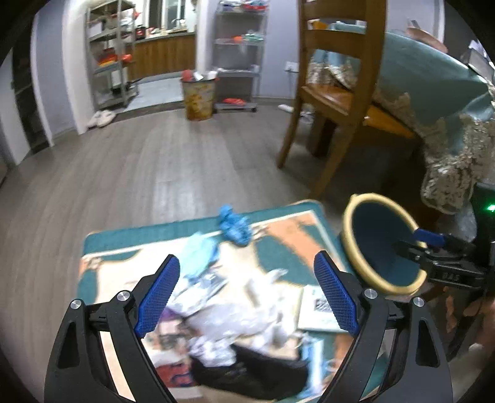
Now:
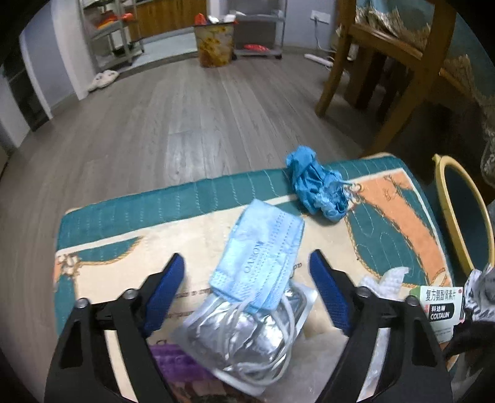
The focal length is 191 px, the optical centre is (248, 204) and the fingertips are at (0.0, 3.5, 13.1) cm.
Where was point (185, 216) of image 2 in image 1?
[165, 240]
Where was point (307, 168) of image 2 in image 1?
[226, 217]
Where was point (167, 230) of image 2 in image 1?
[156, 245]
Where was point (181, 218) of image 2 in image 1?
[163, 241]
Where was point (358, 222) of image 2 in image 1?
[261, 245]
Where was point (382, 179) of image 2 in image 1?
[287, 220]
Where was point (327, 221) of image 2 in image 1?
[237, 245]
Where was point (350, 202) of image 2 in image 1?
[257, 234]
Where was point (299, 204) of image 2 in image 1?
[223, 236]
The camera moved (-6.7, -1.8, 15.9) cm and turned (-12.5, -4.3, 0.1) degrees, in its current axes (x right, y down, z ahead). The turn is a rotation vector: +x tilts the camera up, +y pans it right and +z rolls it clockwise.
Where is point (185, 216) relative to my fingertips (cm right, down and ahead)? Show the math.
Same point in image 1: (165, 240)
Lens distortion: too large to triangulate
Depth by eye ≈ 16.8 cm
Right of the camera ≈ -5.7 cm
Down from the camera ≈ 1.1 cm
Offset = (right, down, depth) − fingertips = (-5.7, 1.1, 16.8) − (0.0, 3.5, 13.1) = (-5.7, -2.4, 3.7) cm
Between the fingers? no
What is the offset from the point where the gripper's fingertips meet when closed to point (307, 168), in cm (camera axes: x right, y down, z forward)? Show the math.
Same point in image 1: (226, 217)
Lens distortion: small
With the camera's turn undone = (226, 217) rotated by (12.5, 4.3, -0.1) degrees = (240, 175)
Parallax in x = 240 − 307 = -67 px
Pixels from centre = 240 − 248 = -8 px
Depth = (focal length × move right − pixels from centre × move ahead) / parallax = (191 × (-6.7) − (-8) × 15.9) / (-67) = (-1279.7 − (-127.2)) / (-67) = -1152.5 / (-67) = 17.2 cm
Right of the camera ≈ 5.6 cm
Down from the camera ≈ -3.5 cm
Offset = (right, down, depth) − fingertips = (5.6, -3.5, 17.2) − (0.0, 3.5, 13.1) = (5.6, -7.0, 4.1) cm
Between the fingers? no
